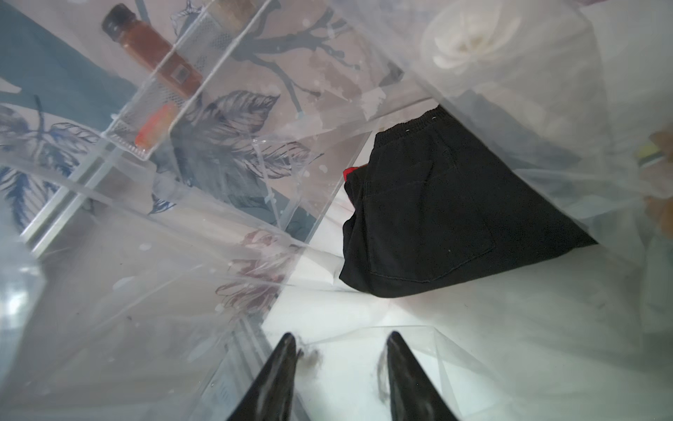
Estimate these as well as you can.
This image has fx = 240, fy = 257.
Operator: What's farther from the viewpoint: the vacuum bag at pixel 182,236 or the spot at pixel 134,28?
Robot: The vacuum bag at pixel 182,236.
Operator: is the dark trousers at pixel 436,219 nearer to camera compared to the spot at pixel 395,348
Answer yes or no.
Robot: No.
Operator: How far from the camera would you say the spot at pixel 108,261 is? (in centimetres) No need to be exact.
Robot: 41 centimetres.
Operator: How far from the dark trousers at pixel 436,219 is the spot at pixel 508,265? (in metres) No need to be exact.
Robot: 0.09 metres.
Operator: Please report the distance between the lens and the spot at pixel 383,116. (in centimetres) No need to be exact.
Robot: 58 centimetres.
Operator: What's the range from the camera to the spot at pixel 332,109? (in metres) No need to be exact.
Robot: 0.61 metres.
